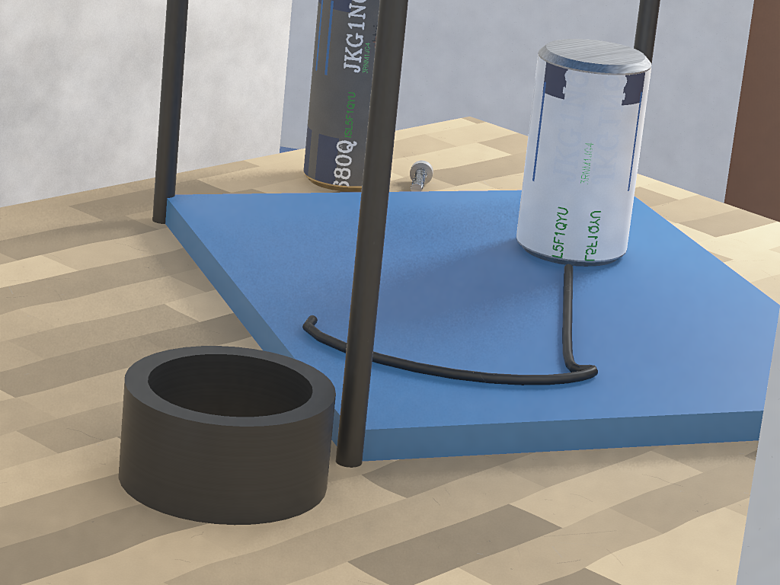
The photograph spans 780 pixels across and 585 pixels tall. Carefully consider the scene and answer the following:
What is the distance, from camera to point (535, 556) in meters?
1.099

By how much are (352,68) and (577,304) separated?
268 millimetres

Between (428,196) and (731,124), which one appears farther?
(731,124)

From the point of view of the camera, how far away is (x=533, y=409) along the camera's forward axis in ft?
4.001

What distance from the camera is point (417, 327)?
1314 millimetres

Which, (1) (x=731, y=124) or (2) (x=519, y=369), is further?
(1) (x=731, y=124)

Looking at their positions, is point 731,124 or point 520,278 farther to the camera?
point 731,124

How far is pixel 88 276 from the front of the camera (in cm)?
138.9

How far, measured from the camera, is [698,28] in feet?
13.612

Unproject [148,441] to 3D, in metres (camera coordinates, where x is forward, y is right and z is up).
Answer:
(1.100, -0.108, -0.067)

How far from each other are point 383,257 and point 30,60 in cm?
43.2

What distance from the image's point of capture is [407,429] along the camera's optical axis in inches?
46.55

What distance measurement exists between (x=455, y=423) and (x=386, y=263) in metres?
0.232

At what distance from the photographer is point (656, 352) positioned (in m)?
1.313

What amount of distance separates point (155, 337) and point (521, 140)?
1.648ft

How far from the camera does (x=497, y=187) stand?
5.338 feet

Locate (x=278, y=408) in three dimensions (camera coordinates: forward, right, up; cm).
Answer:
(116.5, -5.3, -5.5)
